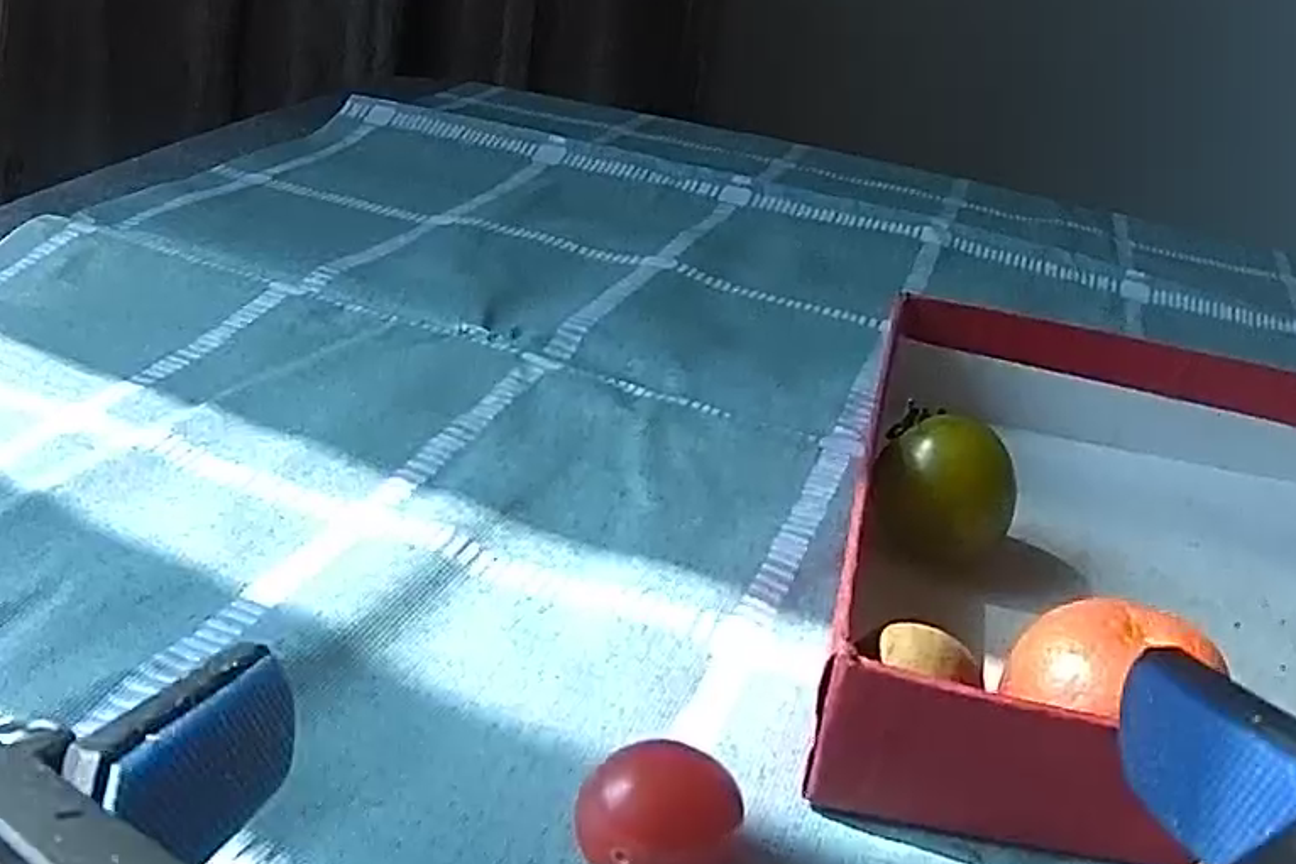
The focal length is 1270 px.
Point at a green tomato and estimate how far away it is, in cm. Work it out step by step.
Position in the image: (943, 477)
Edge pixels: (944, 413), (944, 563)
Apparent size = 563 - 413 = 150 px
Actual size ≈ 3.4 cm
Distance from the camera = focal length · actual size / apparent size = 1270 · 3.4 / 150 = 28.8 cm
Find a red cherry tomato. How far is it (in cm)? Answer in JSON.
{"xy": [660, 814], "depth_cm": 18.1}
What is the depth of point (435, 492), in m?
0.29
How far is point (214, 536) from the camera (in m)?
0.26
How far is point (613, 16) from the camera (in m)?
1.24
